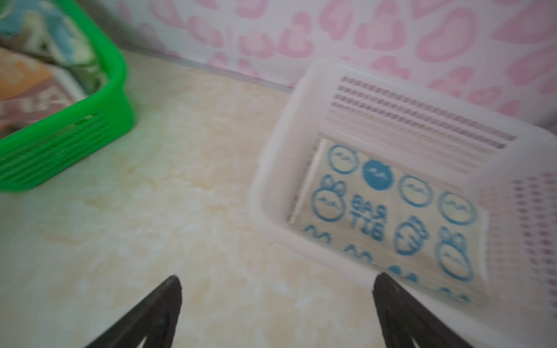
Would the gripper have to move left or right to meet the white basket located at x=484, y=152? Tell me briefly. -> Right.
Q: how far are the fingertips from the cloth located at x=405, y=227? (Unit: inches) Roughly is fine. Tell me briefly. -> 10 inches in a straight line.
How far is it, along the gripper's heading, from the fingertips to the white basket located at x=484, y=152? (Unit: inches) Roughly is fine. Tell me briefly. -> Looks like 8 inches.
